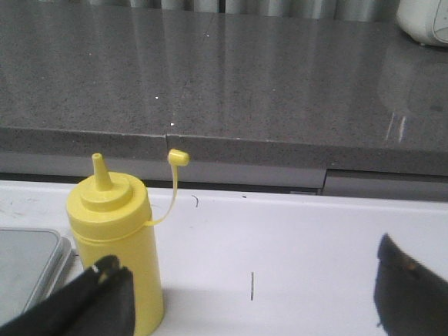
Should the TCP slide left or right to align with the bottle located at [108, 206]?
Easy: left.
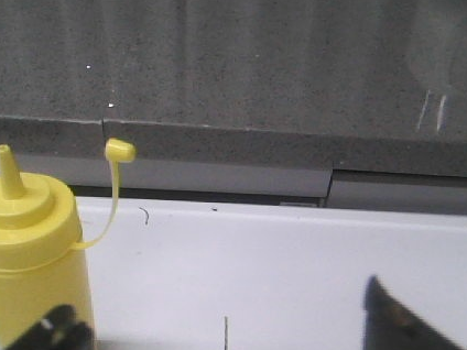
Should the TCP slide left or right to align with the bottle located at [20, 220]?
Easy: left.
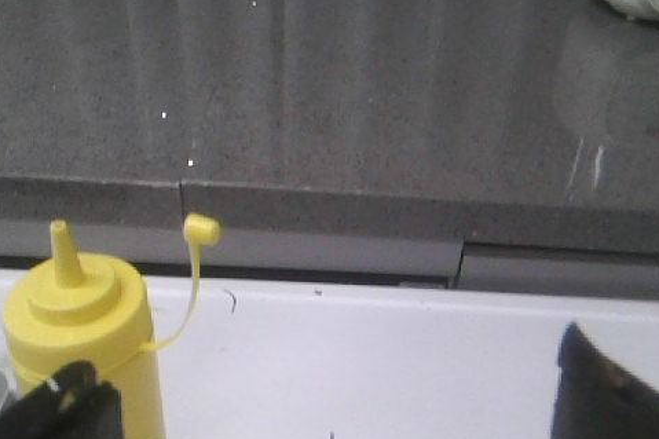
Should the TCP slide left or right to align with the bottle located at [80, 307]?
Easy: left.
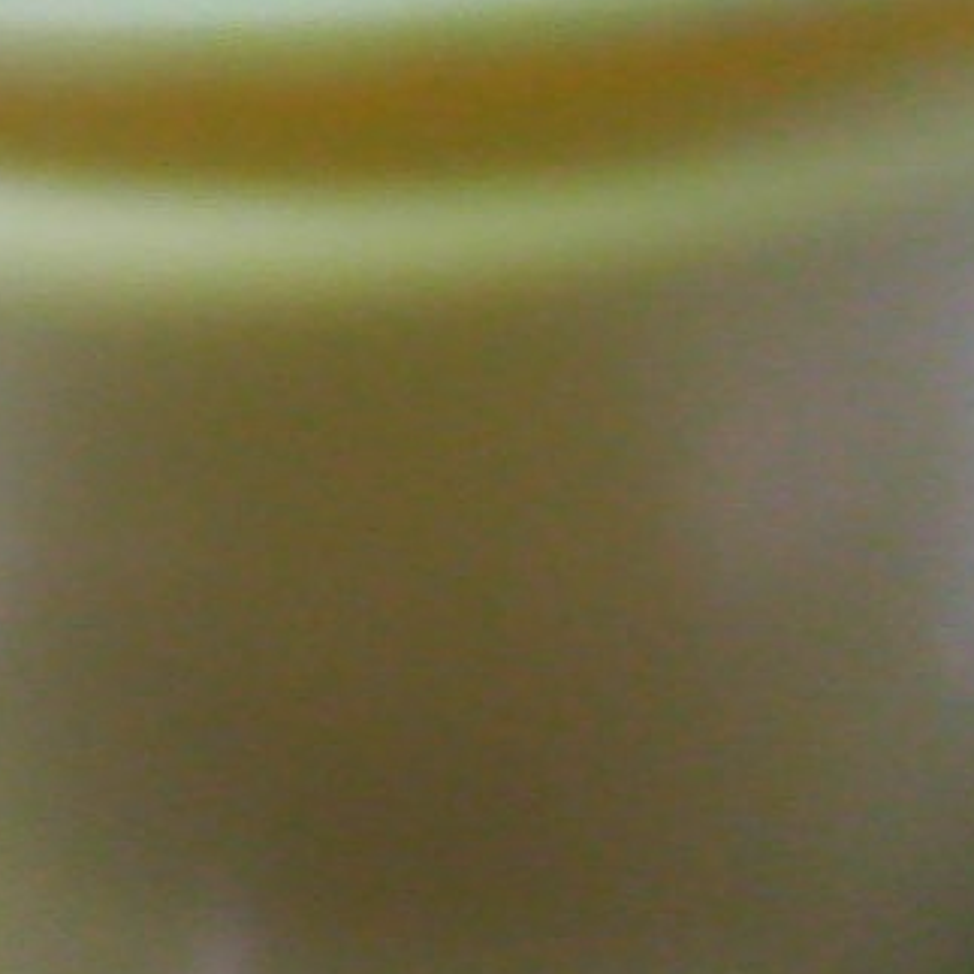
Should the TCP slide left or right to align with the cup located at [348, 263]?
Easy: left.
